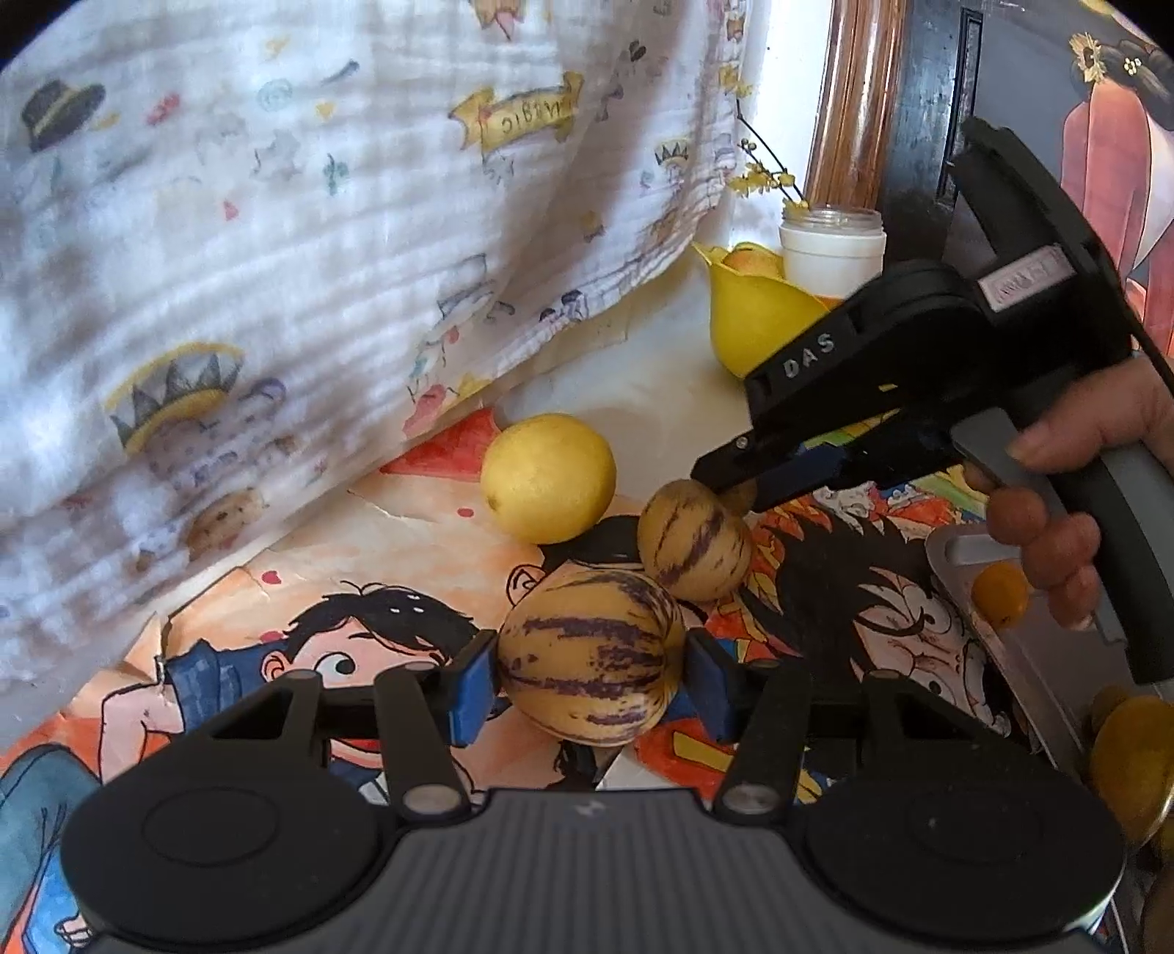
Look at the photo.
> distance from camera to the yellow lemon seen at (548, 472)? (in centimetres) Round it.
22 cm
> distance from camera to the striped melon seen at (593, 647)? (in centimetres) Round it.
13 cm
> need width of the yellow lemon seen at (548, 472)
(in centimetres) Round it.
6 cm
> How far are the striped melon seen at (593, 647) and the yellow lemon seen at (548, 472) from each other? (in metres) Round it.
0.10 m
